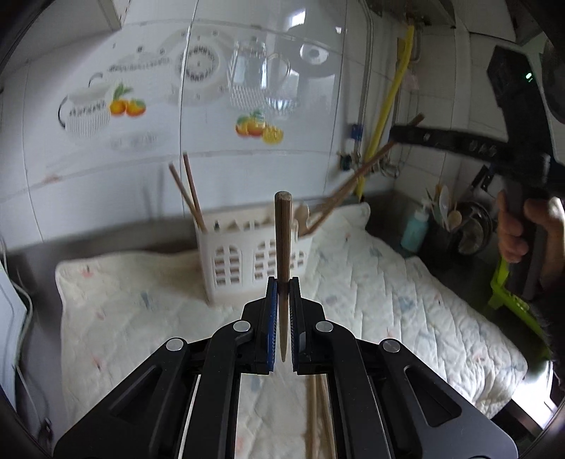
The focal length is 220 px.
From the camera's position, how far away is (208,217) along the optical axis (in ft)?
1.06

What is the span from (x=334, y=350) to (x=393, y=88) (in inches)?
21.77

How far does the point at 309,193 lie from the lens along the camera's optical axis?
51.2cm

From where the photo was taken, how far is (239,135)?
363mm

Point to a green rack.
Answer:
(506, 295)

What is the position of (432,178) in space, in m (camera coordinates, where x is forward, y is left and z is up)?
(0.549, -0.459, 0.156)

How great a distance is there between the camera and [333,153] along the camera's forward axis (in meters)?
0.49

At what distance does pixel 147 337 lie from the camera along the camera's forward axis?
0.25 metres

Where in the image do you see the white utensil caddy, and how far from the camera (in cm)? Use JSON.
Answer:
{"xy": [240, 258], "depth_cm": 31.1}

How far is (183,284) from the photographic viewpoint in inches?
14.41

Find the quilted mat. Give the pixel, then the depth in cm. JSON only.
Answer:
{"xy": [388, 282], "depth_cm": 42.7}

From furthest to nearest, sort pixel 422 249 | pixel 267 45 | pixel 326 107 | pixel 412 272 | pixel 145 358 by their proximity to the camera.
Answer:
pixel 422 249 > pixel 412 272 > pixel 326 107 > pixel 267 45 > pixel 145 358

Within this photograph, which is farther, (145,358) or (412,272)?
(412,272)

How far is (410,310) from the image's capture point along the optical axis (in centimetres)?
35.2

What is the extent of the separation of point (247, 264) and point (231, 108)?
0.874ft

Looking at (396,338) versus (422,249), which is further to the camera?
(422,249)

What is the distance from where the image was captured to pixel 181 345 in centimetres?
6.6

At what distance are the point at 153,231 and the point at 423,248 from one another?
2.238 feet

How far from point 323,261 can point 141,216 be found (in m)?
0.39

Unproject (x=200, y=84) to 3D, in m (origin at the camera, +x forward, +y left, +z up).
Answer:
(0.282, 0.139, 0.236)

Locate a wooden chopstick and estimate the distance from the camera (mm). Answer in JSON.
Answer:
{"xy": [283, 240], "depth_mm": 101}
